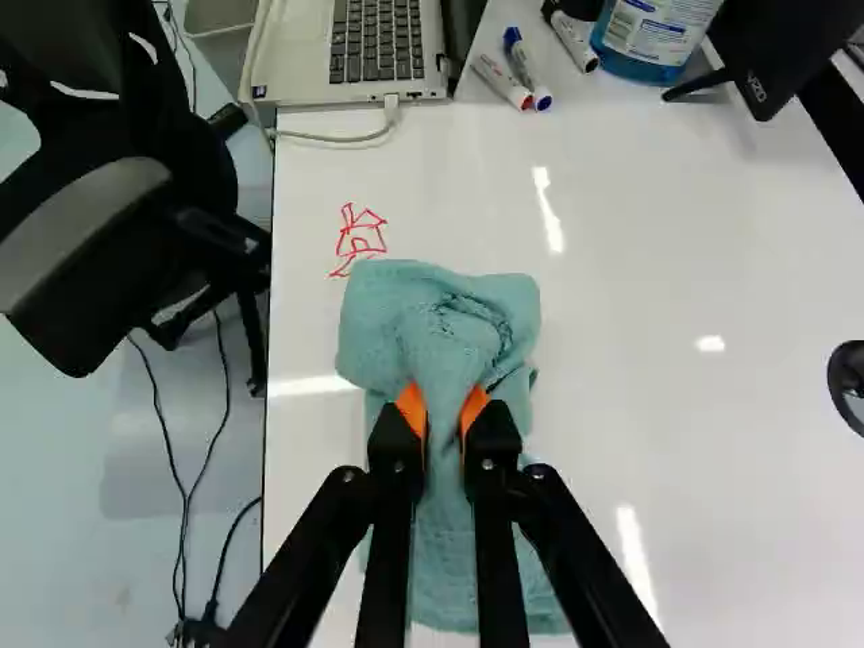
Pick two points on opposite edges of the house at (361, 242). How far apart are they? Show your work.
Real size ≈ 4.4 cm
Endpoints: (339, 239), (386, 247)
Apparent size = √((386 − 339)² + (247 − 239)²) = 48 px
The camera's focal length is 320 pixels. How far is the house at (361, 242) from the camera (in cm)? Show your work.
Distance from the camera = focal length × real size / apparent size = 320 × 4.4 / 48 = 29.3 cm
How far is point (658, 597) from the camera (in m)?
0.213
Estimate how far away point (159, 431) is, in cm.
99.1
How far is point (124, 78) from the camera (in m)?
0.381
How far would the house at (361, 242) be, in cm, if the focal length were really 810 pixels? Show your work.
Distance from the camera = focal length × real size / apparent size = 810 × 4.4 / 48 = 74.3 cm
